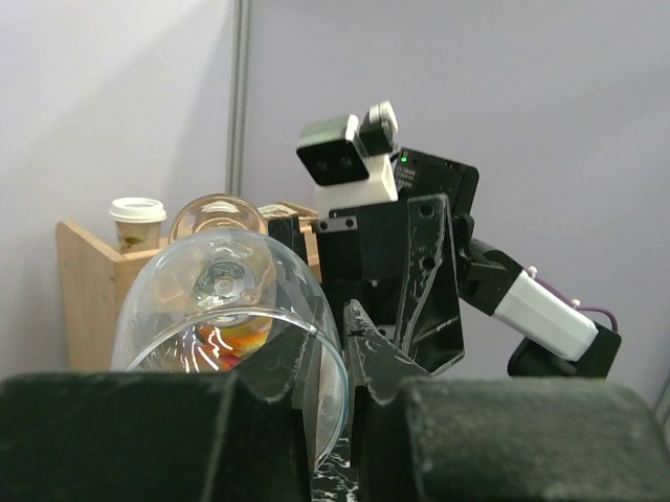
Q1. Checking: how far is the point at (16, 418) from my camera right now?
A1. About 0.031 m from the camera.

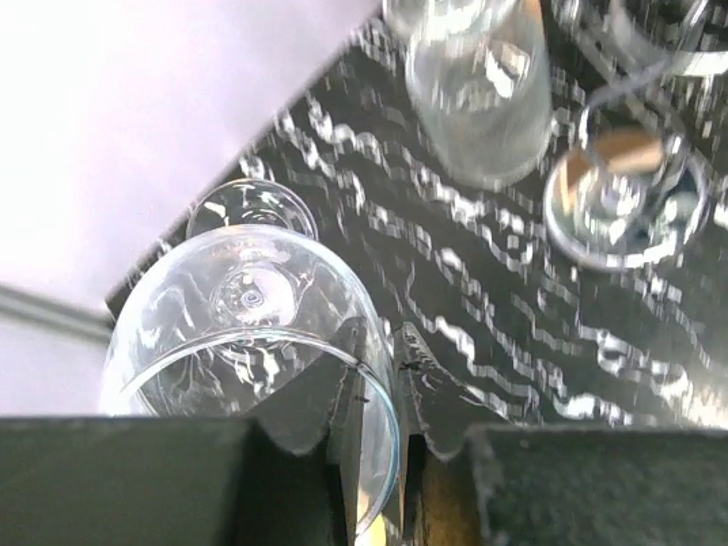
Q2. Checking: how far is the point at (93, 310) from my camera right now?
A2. About 0.728 m from the camera.

